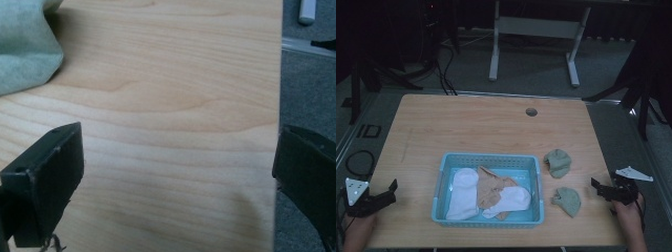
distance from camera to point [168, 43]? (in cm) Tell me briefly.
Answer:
That's 18.1 cm.
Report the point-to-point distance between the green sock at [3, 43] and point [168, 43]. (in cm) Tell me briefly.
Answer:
approx 11.0 cm
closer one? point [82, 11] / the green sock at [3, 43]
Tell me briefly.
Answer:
Should be the green sock at [3, 43].
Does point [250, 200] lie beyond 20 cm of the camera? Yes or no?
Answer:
No.
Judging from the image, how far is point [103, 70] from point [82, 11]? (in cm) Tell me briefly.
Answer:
Just about 8.0 cm.
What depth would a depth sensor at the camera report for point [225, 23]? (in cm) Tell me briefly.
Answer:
19.8 cm from the camera.
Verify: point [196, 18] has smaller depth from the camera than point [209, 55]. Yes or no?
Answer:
No.
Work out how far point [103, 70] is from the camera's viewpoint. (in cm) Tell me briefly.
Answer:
16.4 cm or so.
